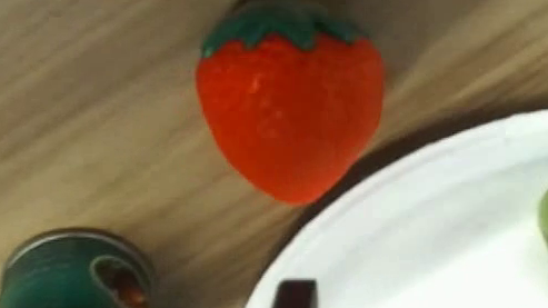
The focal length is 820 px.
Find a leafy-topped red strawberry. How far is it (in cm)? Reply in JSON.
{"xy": [289, 115], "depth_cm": 18.6}
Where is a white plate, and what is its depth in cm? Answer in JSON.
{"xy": [436, 279], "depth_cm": 27.6}
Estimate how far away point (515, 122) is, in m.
0.22
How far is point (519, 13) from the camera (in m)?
0.23
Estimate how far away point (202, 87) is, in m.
0.19
